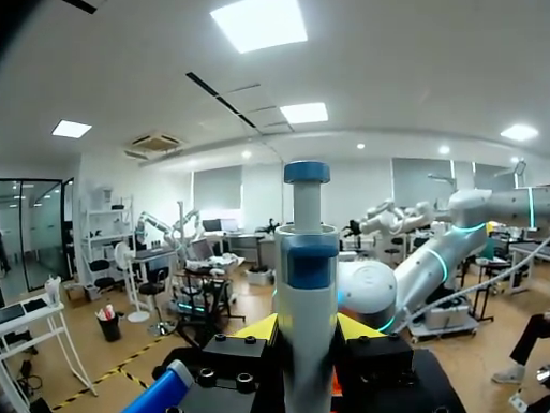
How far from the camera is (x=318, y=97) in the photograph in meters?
2.517

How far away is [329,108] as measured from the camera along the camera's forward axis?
2807 mm

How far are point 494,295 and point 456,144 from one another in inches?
107.94

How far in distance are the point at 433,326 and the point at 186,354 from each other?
81.67 inches

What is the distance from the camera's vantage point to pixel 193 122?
3.097 meters

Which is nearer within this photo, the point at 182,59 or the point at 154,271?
the point at 182,59

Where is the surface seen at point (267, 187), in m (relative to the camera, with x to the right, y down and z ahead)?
(-0.183, -0.463, 5.467)

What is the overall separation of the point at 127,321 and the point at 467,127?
18.402 ft

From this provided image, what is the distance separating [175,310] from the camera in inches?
98.03

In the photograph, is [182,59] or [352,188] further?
[352,188]

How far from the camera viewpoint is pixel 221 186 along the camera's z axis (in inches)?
227.34

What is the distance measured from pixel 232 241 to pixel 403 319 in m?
5.338

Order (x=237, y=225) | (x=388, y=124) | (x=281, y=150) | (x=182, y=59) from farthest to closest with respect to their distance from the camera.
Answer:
(x=237, y=225) → (x=281, y=150) → (x=388, y=124) → (x=182, y=59)

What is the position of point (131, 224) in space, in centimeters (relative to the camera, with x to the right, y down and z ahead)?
(-308.0, 29.2, 414.8)

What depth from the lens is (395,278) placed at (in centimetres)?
31.5

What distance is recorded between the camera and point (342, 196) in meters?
4.934

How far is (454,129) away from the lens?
8.867 feet

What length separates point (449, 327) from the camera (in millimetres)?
1434

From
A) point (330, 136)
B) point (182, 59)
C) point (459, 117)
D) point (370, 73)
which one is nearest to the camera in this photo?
point (182, 59)

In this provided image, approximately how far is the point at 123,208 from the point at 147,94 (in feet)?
9.340

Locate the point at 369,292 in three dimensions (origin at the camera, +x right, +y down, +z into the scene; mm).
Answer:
(139, 127, 302)

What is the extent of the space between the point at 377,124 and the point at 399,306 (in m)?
3.489

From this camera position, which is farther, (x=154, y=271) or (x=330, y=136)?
(x=330, y=136)
